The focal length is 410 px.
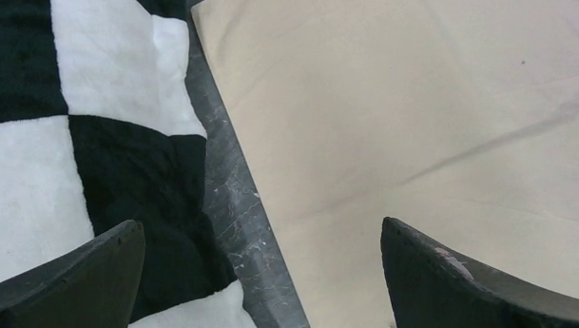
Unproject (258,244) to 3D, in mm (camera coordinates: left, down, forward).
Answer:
(32, 82, 413)

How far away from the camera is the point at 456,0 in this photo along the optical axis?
1.511ft

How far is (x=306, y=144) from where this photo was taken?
433 millimetres

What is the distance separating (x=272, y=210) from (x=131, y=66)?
0.625 feet

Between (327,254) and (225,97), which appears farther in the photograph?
(225,97)

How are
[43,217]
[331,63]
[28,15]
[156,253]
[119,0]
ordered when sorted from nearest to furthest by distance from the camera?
[43,217] < [156,253] < [28,15] < [119,0] < [331,63]

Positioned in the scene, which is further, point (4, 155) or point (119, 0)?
point (119, 0)

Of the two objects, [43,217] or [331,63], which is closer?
[43,217]

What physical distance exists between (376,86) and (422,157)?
0.290ft

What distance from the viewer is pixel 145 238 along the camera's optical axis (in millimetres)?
285

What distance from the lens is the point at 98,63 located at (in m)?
0.32

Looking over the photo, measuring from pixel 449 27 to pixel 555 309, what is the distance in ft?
1.43

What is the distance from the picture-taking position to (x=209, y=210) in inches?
16.90

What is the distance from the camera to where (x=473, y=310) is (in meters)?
0.08

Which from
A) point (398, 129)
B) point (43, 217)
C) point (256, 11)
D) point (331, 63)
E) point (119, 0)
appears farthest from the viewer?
point (256, 11)

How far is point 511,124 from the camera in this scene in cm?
41.5

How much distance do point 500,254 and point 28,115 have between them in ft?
1.32

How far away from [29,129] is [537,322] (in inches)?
11.75

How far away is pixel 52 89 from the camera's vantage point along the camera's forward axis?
0.29 metres

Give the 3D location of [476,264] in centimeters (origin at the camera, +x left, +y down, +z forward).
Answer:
(-4.4, 2.4, 9.9)

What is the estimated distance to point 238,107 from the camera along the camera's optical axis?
0.46 meters

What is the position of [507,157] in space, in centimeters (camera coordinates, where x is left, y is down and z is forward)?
(-20.9, -0.6, 40.6)

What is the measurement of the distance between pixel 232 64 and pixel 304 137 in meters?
0.12
